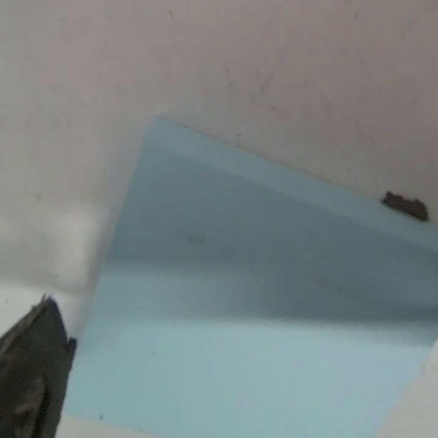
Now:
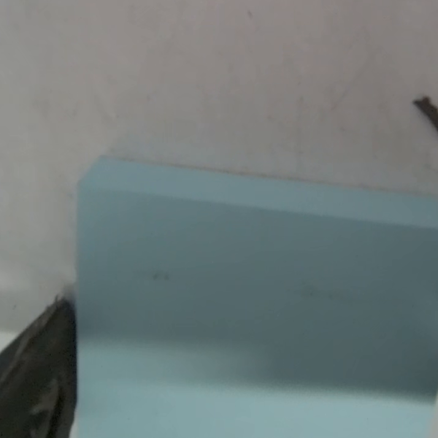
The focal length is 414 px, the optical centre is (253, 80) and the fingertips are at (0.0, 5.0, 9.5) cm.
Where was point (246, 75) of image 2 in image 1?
[177, 69]
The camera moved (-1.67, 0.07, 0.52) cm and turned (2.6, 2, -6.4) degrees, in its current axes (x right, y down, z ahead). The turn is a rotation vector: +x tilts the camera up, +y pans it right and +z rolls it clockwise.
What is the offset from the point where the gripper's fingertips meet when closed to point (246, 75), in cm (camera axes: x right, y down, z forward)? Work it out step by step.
In image 1: (177, 69)
Lens distortion: small
Without the rotation = (177, 69) rotated by (-2.6, -2, 6.4) degrees = (163, 78)
Shift in x = 163 - 246 = -83 px
Pixels from centre = 163 - 253 = -90 px
Depth = (focal length * move right - pixels from centre * move ahead) / shift = (414 * (-1.67) - (-90) * 0.52) / (-83) = (-691.38 - (-46.8)) / (-83) = -644.58 / (-83) = 7.8 cm
Right of the camera = (x - centre x) * depth / focal length = (246 - 253) * 7.8 / 414 = -0.1 cm
Down from the camera = (y - centre y) * depth / focal length = (75 - 80) * 7.8 / 414 = -0.1 cm
Offset = (right, down, depth) - fingertips = (-0.1, -0.1, 7.8) - (0.0, 5.0, 9.5) = (-0.1, -5.1, -1.7) cm
Is that point where the fingertips would close? no
